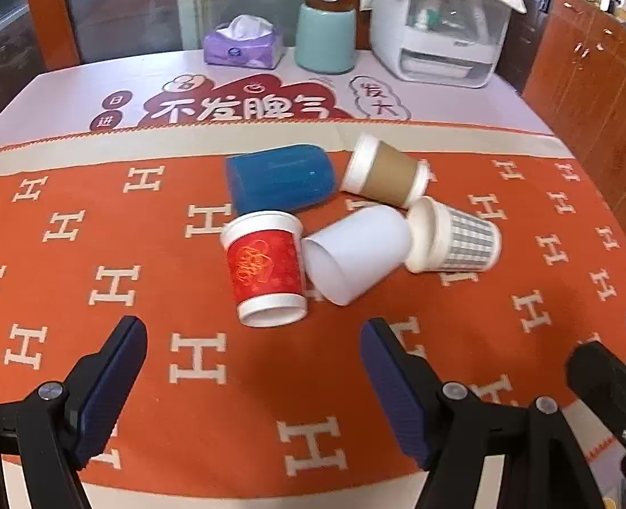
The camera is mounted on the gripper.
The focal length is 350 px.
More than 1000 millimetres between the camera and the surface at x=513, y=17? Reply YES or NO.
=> YES
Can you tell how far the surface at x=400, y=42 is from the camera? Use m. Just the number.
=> 0.529
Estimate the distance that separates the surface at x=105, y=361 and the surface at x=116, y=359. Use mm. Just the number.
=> 4
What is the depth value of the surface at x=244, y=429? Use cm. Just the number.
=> 24.1
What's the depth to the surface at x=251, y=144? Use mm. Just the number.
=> 430
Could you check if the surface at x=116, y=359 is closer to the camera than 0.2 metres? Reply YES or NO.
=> YES
